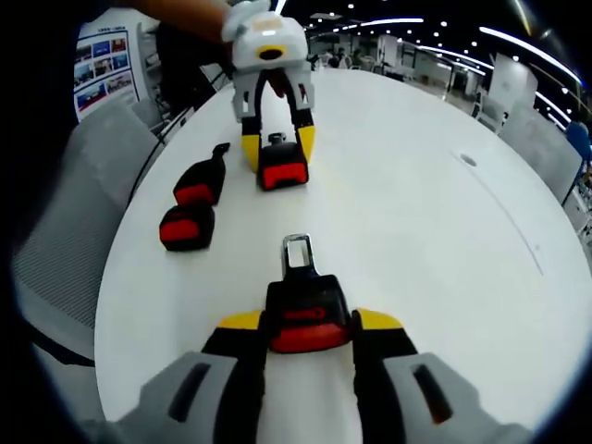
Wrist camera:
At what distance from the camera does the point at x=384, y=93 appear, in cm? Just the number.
56.8
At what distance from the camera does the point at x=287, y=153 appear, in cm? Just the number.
20.2
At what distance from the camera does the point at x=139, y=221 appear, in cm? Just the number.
19.0
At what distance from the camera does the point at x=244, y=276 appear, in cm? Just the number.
14.7
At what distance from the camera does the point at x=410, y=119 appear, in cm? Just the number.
38.1
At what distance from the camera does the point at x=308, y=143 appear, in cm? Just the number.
21.3
